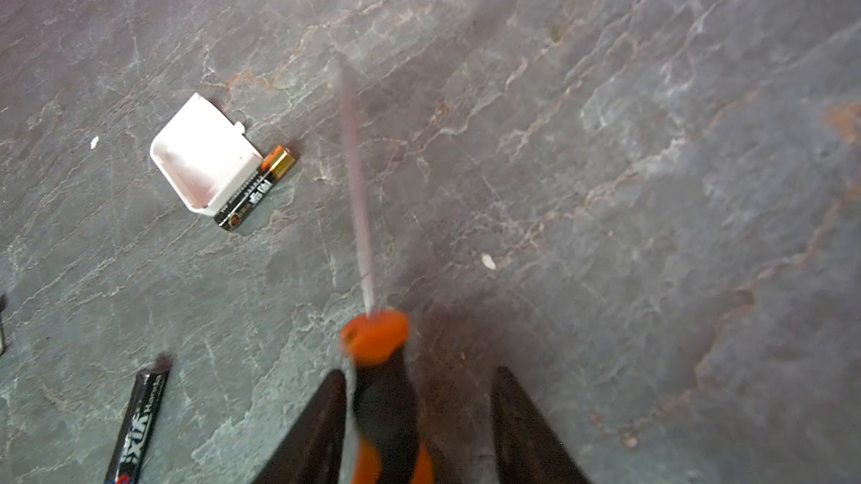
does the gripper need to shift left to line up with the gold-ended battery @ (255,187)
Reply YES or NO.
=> YES.
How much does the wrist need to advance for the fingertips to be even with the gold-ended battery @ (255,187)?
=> Looking down the gripper's axis, the fingertips are behind the gold-ended battery @ (255,187) by 7.6 cm.
